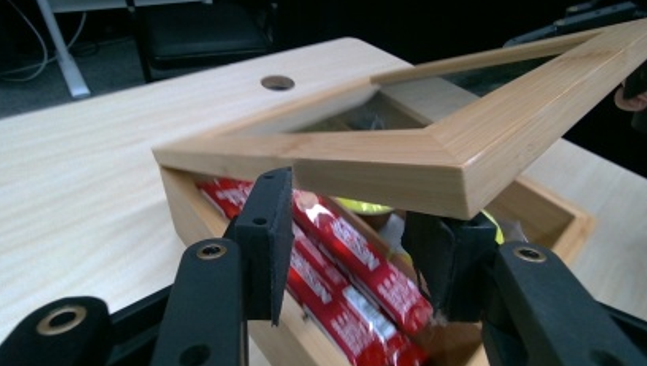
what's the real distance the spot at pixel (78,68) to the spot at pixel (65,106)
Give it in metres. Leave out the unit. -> 1.649
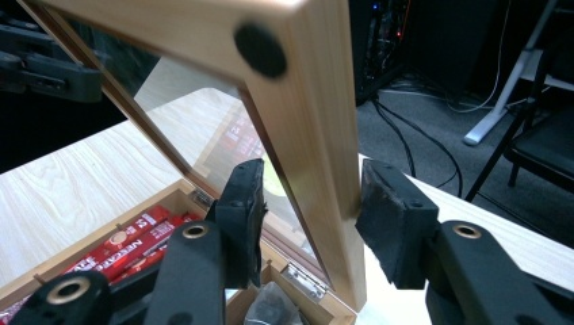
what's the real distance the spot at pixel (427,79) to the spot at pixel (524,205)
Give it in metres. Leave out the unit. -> 0.949
